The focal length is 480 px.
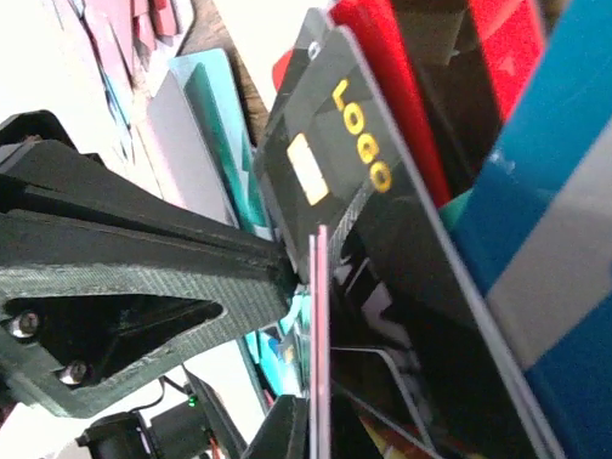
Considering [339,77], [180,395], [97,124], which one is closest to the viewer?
[339,77]

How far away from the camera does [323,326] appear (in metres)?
0.074

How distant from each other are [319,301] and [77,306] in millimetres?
83

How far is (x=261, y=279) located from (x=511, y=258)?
0.212 feet

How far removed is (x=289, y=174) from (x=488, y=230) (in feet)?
0.146

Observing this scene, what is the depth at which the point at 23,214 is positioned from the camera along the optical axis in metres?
0.110

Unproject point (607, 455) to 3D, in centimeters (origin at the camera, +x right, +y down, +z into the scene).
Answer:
(3.1, 2.3, 4.7)

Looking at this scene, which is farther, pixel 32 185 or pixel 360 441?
pixel 32 185

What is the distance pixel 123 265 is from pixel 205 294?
1.9 centimetres

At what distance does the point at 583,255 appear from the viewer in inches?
1.63

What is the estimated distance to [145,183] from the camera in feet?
1.068

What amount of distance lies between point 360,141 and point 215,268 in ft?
0.180

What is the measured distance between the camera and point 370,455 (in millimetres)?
66

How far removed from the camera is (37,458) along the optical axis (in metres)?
0.432

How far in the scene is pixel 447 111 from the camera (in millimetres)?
51

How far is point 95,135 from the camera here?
1.936ft

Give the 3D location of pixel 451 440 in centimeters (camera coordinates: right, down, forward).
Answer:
(2.1, 3.1, 6.8)

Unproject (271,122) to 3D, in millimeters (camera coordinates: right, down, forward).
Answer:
(-6, -19, 86)

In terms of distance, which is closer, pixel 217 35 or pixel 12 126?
pixel 217 35

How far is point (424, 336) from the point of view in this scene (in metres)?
0.064

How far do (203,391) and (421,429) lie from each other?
1.568 feet

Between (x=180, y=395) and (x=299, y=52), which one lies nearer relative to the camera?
(x=299, y=52)

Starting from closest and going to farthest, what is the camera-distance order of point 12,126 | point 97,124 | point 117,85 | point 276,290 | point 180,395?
point 276,290
point 12,126
point 117,85
point 97,124
point 180,395
